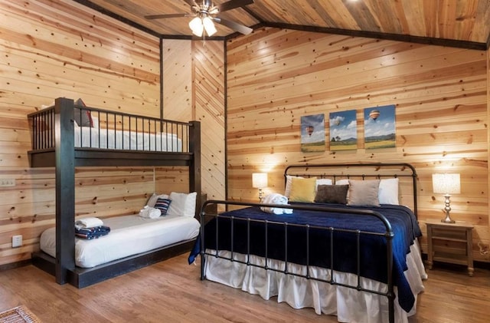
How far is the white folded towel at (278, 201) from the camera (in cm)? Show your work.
Endpoints: (260, 207), (292, 212)
Actual size ≈ 36.4 cm
Apparent size = √((292 − 260)² + (212 − 207)²) = 32 px
Focal length ≈ 280 px
Distance from the camera = focal length × actual size / apparent size = 280 × 36.4 / 32 = 318.5 cm
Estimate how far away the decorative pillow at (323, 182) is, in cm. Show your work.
Endpoints: (316, 184), (332, 182)
Actual size ≈ 22.9 cm
Apparent size = √((332 − 316)² + (184 − 182)²) = 16 px
Distance from the camera = focal length × actual size / apparent size = 280 × 22.9 / 16 = 400.8 cm
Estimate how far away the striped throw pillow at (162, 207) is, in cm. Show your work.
Endpoints: (168, 197), (161, 215)
Actual size ≈ 29.9 cm
Apparent size = √((168 − 161)² + (215 − 197)²) = 19 px
Distance from the camera = focal length × actual size / apparent size = 280 × 29.9 / 19 = 440.6 cm
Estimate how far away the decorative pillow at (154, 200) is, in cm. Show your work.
Endpoints: (146, 205), (167, 194)
Actual size ≈ 38.8 cm
Apparent size = √((167 − 146)² + (205 − 194)²) = 24 px
Distance from the camera = focal length × actual size / apparent size = 280 × 38.8 / 24 = 452.7 cm
